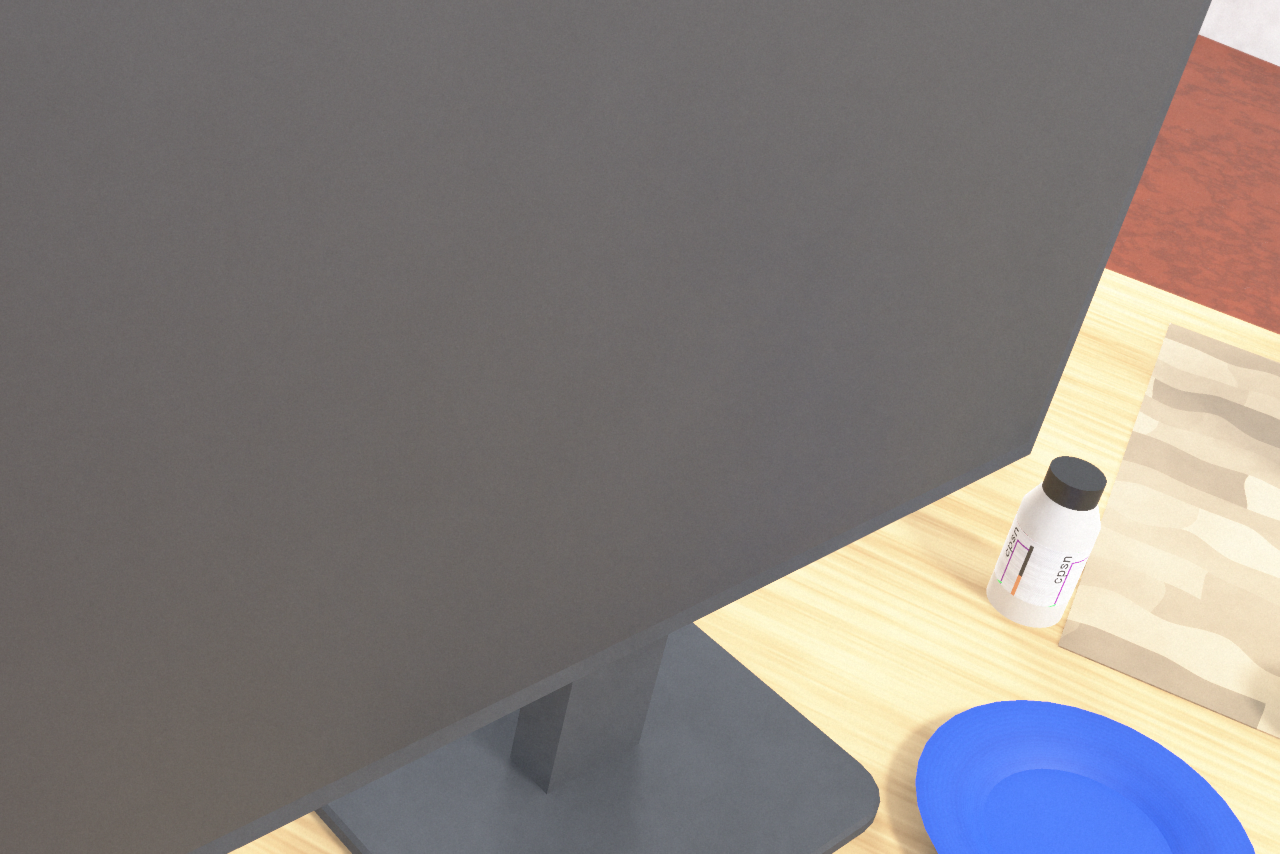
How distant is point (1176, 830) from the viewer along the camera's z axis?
76.8 cm

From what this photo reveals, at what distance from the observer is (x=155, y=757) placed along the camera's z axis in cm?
49.7

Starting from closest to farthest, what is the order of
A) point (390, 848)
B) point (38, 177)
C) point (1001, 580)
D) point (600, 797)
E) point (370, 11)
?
point (38, 177), point (370, 11), point (390, 848), point (600, 797), point (1001, 580)

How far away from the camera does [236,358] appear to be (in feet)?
1.421

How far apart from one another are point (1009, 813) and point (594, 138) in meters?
0.422

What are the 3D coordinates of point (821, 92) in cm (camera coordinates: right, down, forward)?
(6.1, -11.2, 55.3)

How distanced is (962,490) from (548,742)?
0.379 meters

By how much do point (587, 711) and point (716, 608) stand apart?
0.228 ft

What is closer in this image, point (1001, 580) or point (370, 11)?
point (370, 11)

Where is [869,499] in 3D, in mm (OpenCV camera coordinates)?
(104, 33, 749)

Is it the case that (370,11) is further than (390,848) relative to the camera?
No

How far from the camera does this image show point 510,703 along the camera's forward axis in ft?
2.054

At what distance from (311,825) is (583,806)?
0.114m

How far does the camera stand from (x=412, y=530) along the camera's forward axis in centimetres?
52.5

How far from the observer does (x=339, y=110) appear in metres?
0.413

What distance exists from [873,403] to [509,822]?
23.3 centimetres

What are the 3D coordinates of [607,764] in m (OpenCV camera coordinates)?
(-0.014, 0.149, 0.728)

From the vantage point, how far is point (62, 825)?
484 mm

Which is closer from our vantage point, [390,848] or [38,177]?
[38,177]

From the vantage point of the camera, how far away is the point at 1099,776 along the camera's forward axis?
0.791 meters

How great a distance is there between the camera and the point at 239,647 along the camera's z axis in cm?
49.7

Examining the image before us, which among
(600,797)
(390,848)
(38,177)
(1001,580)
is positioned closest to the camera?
(38,177)

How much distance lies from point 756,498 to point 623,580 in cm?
7.3
